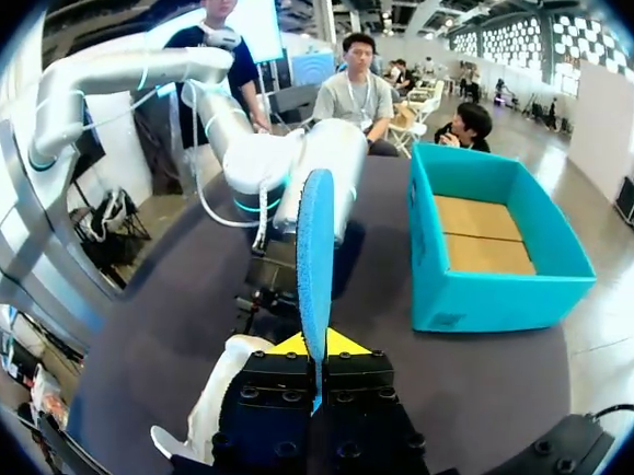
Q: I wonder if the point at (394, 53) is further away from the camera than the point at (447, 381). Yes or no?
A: yes
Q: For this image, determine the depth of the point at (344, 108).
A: roughly 1303 millimetres
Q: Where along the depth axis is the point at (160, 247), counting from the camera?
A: roughly 516 millimetres
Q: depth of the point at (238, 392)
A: roughly 65 millimetres
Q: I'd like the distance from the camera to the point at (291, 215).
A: roughly 274 millimetres
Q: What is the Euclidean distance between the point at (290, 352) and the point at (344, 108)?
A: roughly 1507 millimetres
